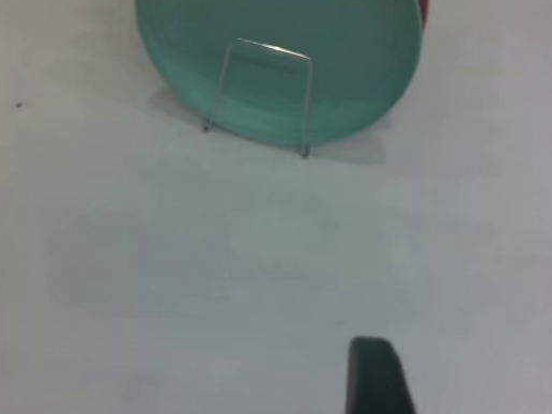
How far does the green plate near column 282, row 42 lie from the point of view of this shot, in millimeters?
It's about 514 millimeters away.
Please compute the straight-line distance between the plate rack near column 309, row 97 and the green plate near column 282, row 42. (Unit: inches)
approx 2.0 inches
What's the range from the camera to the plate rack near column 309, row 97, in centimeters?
That's 53.4 centimeters.
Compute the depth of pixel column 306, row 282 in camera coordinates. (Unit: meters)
I'd say 0.476 meters.
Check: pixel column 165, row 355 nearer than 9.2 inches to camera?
no
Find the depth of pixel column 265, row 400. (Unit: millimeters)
424 millimeters from the camera.
